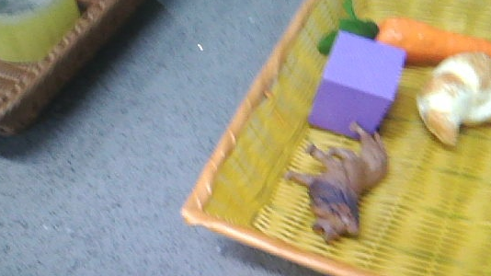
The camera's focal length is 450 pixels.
**is the purple block located at (358, 87) thinner than 100 mm across**
yes

**How much distance lies between the carrot located at (428, 44) and the croissant located at (470, 90), point to point in millimetres?**
Somewhere around 74 mm.

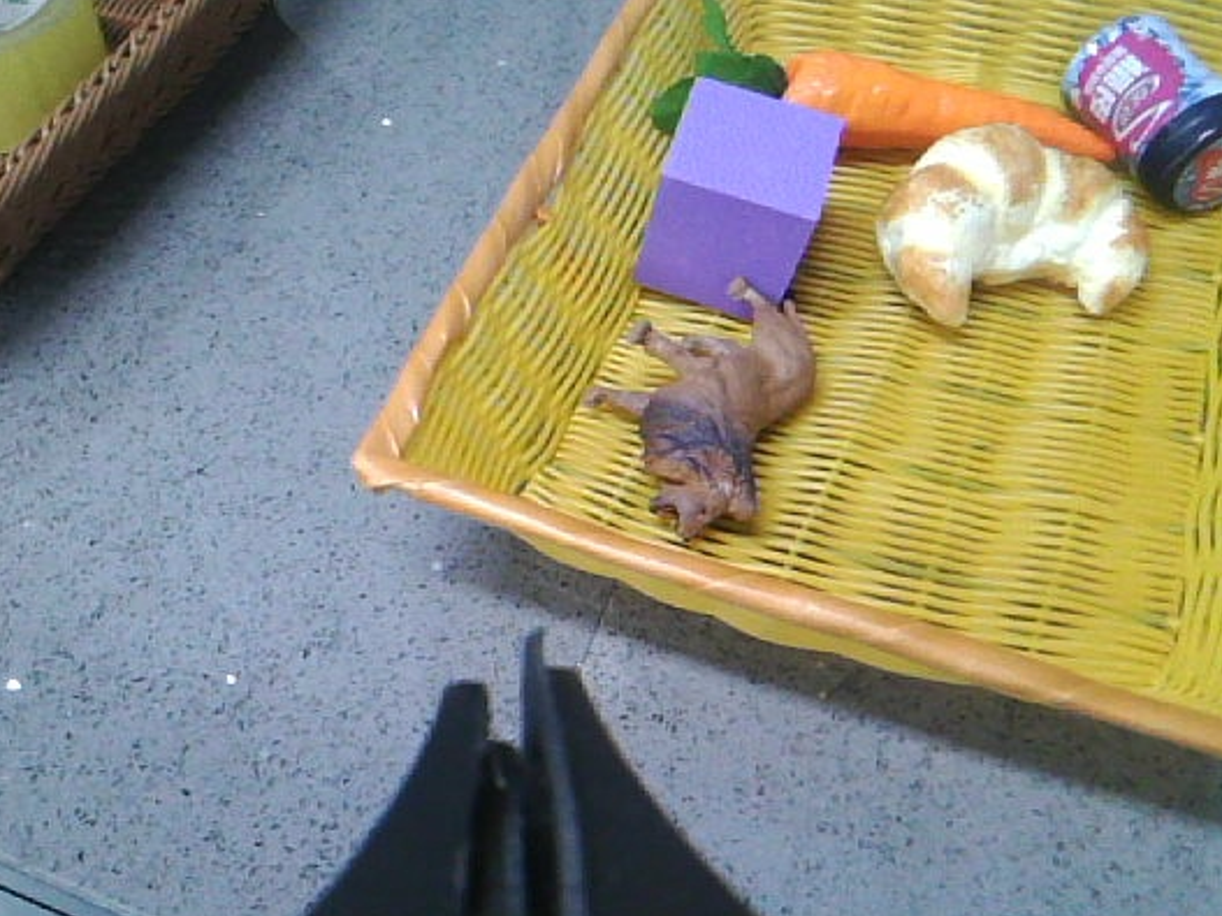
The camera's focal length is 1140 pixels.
**How much distance lies between the croissant located at (998, 207) and the purple block located at (750, 156), point to point in millimetres?**
Somewhere around 98 mm.

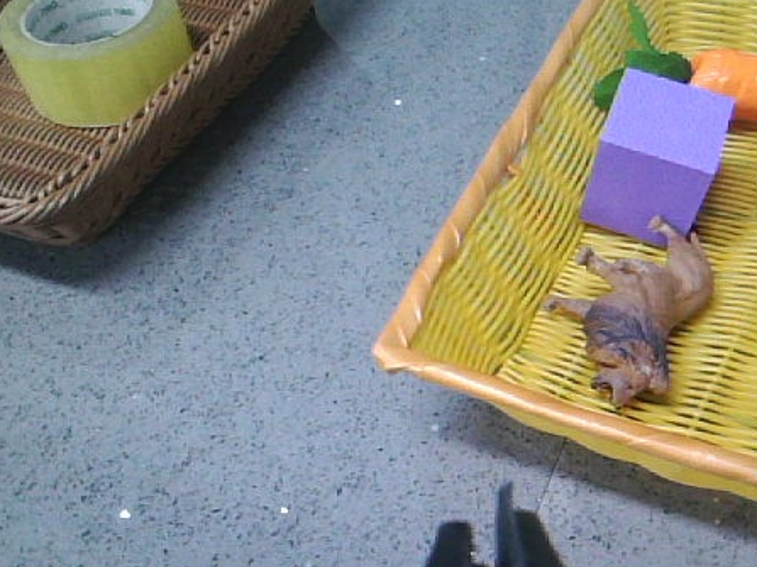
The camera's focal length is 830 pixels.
**How much distance lies between the purple block located at (663, 136) and the tape located at (61, 19), point to point in millimetres?**
Somewhere around 401 mm.

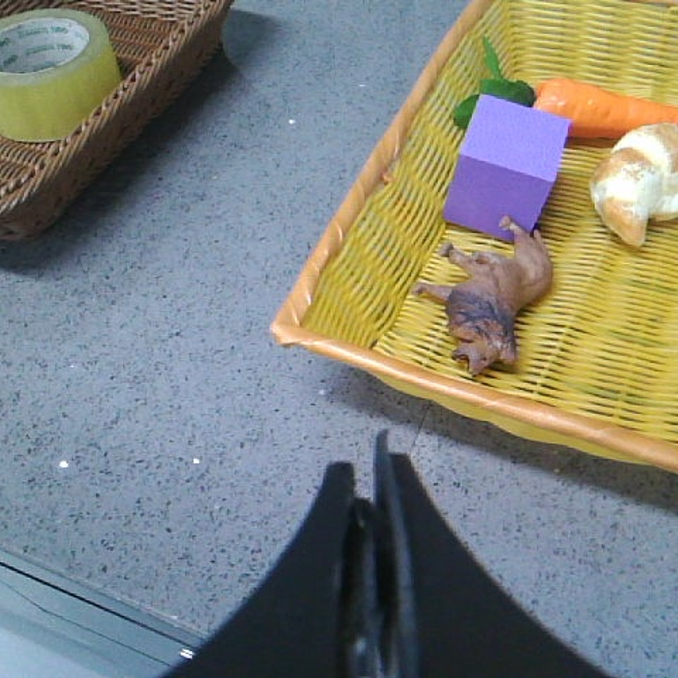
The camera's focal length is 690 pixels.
**How much distance lies between the carrot located at (602, 113) and the croissant located at (661, 175), point to point in millimetres?**
Somewhere around 75 mm.

